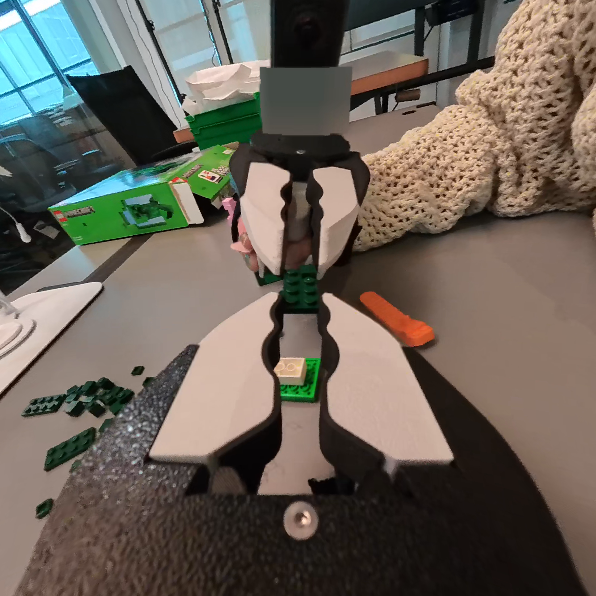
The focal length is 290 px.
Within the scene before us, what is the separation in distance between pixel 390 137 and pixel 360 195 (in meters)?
0.559

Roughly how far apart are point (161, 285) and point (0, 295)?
21.8 cm

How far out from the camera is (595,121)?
0.175m

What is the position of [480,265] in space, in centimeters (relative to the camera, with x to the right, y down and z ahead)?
(15.7, -2.7, 25.4)

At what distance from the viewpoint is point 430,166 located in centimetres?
27.6

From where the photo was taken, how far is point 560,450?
13.4cm

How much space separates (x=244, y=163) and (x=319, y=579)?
0.208 m

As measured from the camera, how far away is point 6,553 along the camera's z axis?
15.4 centimetres

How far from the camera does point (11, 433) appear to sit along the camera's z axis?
228 millimetres

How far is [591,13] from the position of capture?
0.606ft

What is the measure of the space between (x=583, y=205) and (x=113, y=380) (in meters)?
0.447

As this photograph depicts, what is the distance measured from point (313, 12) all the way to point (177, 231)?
39.5 centimetres

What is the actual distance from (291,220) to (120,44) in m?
4.726

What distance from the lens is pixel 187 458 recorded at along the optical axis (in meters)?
0.060

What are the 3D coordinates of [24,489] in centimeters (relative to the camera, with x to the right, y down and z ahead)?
(-18.1, 12.7, 18.4)

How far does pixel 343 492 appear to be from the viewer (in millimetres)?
141

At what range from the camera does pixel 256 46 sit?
143.15 inches

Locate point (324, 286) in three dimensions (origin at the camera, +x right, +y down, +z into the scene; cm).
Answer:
(2.5, -1.0, 28.3)
